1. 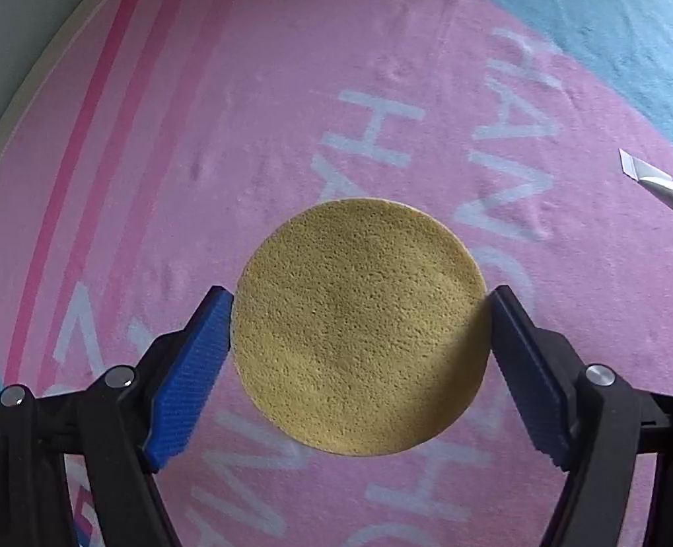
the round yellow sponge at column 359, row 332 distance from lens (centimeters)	10.8
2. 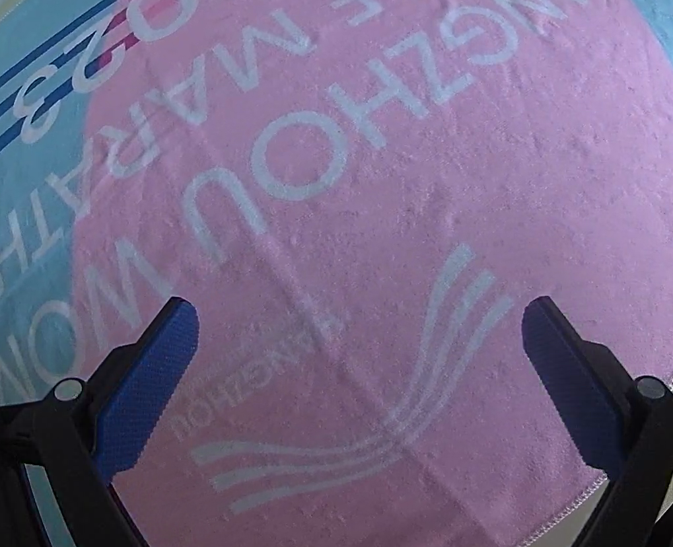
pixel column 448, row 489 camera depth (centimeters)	16.5
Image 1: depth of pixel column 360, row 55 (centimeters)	21.2
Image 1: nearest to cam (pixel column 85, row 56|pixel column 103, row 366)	pixel column 103, row 366
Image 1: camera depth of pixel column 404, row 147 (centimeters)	19.5
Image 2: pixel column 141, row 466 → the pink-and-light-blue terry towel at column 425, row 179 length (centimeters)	20.3
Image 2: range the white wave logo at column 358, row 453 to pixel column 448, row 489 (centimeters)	4.5
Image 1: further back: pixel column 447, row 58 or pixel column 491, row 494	pixel column 447, row 58
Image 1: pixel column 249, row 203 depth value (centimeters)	19.7
